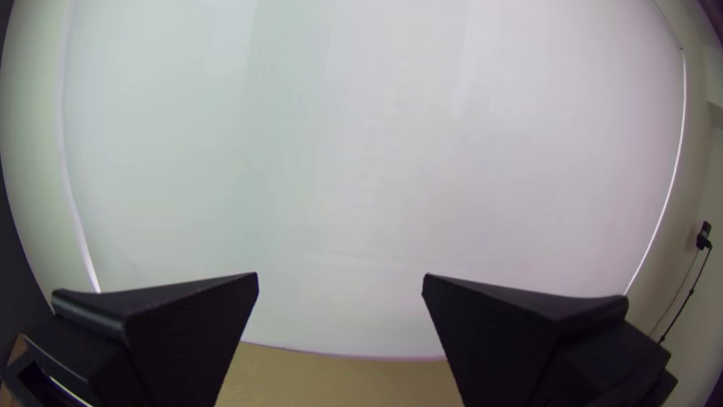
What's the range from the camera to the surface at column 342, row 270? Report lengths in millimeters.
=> 491 millimeters, roughly.
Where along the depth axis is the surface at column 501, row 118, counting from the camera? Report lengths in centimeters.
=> It's about 40.3 centimeters away.
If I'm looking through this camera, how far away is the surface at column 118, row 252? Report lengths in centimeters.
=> The camera is 44.5 centimeters from the surface at column 118, row 252.
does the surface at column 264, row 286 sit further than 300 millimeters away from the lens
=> yes
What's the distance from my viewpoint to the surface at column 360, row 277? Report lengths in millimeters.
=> It's 501 millimeters away.
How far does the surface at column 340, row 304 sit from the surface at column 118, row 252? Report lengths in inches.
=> I'd say 20.8 inches.
